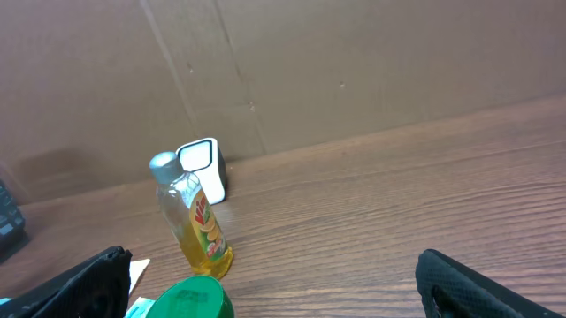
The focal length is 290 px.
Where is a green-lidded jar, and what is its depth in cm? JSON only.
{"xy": [195, 299], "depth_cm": 22.6}
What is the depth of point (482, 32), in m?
0.499
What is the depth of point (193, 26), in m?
0.553
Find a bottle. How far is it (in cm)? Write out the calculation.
Location: (183, 202)
Edges: (169, 225), (210, 206)
Apparent span = √((210 - 169)² + (225 - 206)²) = 45 px
Physical span ≈ 5.0 cm
Depth = focal length × physical span / apparent span = 290 × 5.0 / 45 = 32.2 cm
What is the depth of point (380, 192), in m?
0.420
